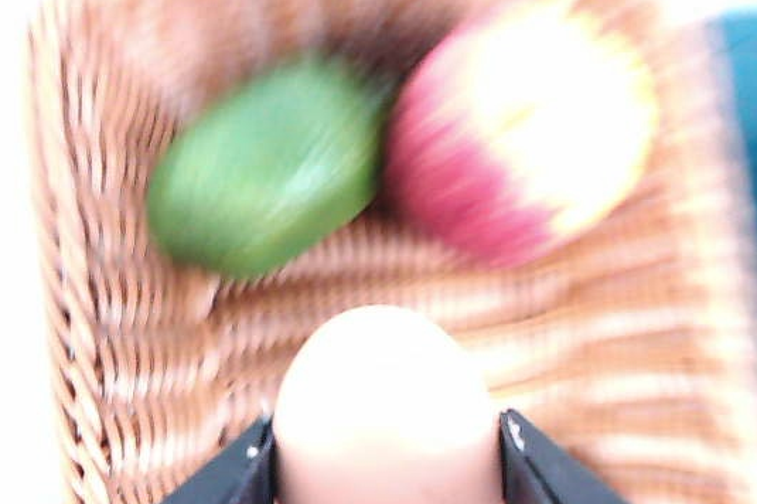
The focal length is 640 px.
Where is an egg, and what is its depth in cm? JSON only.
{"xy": [385, 453], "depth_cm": 10.7}
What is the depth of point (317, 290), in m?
0.237
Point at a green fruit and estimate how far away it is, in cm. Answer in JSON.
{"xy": [266, 181], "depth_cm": 18.6}
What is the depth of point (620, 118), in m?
0.185
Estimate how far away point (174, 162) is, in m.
0.187
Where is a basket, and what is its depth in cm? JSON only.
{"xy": [108, 407], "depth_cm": 18.1}
